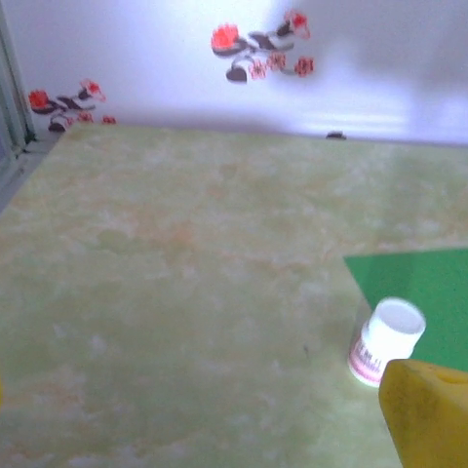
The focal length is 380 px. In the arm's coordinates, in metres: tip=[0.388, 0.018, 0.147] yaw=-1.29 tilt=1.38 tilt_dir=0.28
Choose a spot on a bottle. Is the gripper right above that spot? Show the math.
Bottle: at (387, 341)
Spot straight below the gripper: below the image
Gap right in the image ≈ 0.108 m
Gap up in the image ≈ 0.069 m
Image right, in the arm's axes = (cos(yaw), sin(yaw)) = (cos(-1.29), sin(-1.29)) = (0.277, -0.961)
Image up, in the arm's axes = (-sin(yaw), cos(yaw)) = (0.961, 0.277)
Move = gap right · image right + gap up · image up = 0.108 · (0.277, -0.961) + 0.069 · (0.961, 0.277) = (0.096, -0.085) m
New position = tip + move = (0.388, 0.018) + (0.096, -0.085) = (0.484, -0.067) m
Length of the move = √(0.096² + (-0.085)²) = 0.128 m
Lined up (within 0.02 m)? 0.128 ≥ 0.02, so no
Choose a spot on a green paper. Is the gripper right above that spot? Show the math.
Green paper: at (443, 288)
Spot straight below the gripper: below the image
Gap right in the image ≈ 0.193 m
Gap up in the image ≈ 0.144 m
Image right, in the arm's axes = (cos(yaw), sin(yaw)) = (cos(-1.29), sin(-1.29)) = (0.277, -0.961)
Image up, in the arm's axes = (-sin(yaw), cos(yaw)) = (0.961, 0.277)
Move = gap right · image right + gap up · image up = 0.193 · (0.277, -0.961) + 0.144 · (0.961, 0.277) = (0.192, -0.146) m
New position = tip + move = (0.388, 0.018) + (0.192, -0.146) = (0.580, -0.128) m
Length of the move = √(0.192² + (-0.146)²) = 0.241 m
Lined up (within 0.02 m)? 0.241 ≥ 0.02, so no
